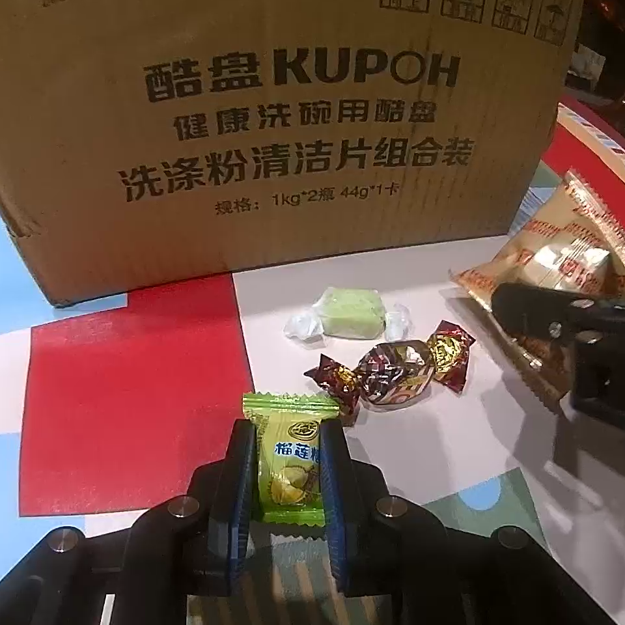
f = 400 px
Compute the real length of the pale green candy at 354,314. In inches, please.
1.1 inches.

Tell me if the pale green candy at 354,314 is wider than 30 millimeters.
No.

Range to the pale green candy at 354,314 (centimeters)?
15.0 centimeters.

